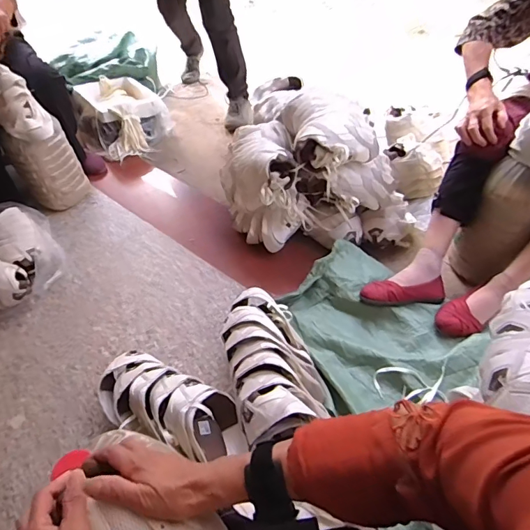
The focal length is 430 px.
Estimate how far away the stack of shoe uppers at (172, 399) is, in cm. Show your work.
Endpoints: (100, 379), (247, 443)
Real span ~ 33.9 cm
Span in the image = sqrt((247 - 100)**2 + (443 - 379)**2) = 160 px
Depth = focal length * real span / span in the image = 430 * 33.9 / 160 = 91.1 cm
